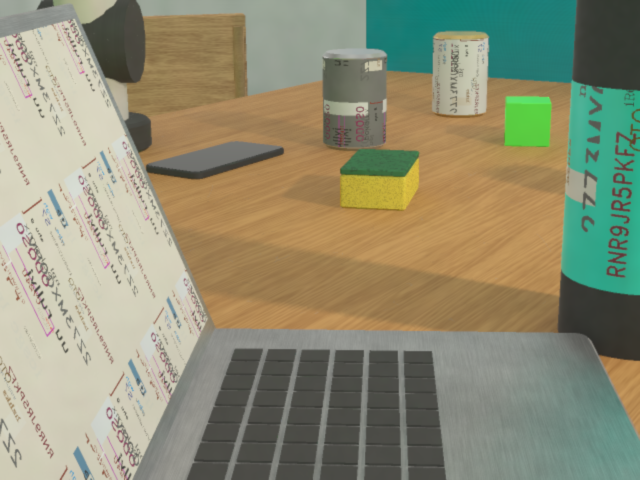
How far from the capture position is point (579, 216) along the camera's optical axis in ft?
1.955

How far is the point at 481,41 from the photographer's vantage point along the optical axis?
1.372 m

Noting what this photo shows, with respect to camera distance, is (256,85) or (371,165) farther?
(256,85)

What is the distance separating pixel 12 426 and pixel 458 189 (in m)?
0.704

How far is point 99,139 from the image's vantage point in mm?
534

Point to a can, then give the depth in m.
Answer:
(354, 99), 1.166 m

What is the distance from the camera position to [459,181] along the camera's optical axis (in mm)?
1034

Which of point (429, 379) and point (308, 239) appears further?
point (308, 239)

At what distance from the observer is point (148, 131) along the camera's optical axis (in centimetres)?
120.1

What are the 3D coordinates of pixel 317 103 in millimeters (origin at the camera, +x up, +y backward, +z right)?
(203, -1533, -4)

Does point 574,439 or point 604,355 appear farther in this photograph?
point 604,355

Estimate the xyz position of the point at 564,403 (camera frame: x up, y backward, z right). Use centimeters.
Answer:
(-8.1, -51.3, 12.2)

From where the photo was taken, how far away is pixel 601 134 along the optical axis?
0.572 m

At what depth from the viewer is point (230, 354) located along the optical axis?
0.578 metres

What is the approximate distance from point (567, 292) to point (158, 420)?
0.268 m

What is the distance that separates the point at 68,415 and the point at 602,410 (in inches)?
10.25

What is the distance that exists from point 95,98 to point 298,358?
17.9cm

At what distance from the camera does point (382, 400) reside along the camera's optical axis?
51.6cm
